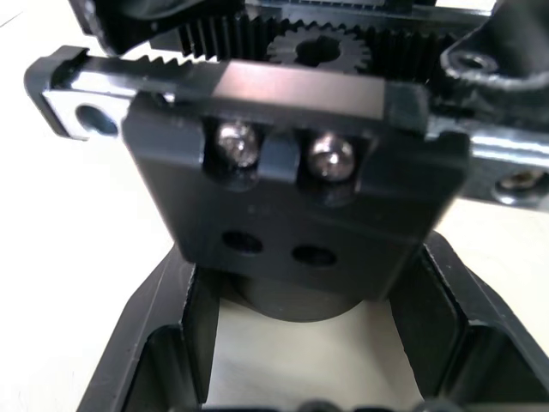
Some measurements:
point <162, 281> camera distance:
6.4 cm
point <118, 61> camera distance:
5.4 cm
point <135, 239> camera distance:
9.7 cm
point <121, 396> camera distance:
4.9 cm
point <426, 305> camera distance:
6.4 cm
